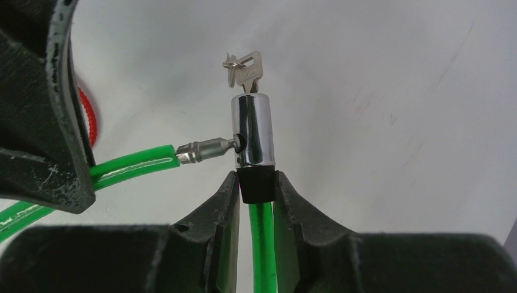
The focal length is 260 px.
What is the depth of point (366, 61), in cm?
28.6
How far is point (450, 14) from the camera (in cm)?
31.8
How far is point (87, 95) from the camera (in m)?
0.212
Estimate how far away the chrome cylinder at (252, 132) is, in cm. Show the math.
Physical size ≈ 3.8 cm
Edge pixels: (250, 93), (255, 166)
Apparent size = √((255 − 250)² + (166 − 93)²) = 73 px
Distance from the camera = focal length × physical size / apparent size = 260 × 3.8 / 73 = 13.5 cm
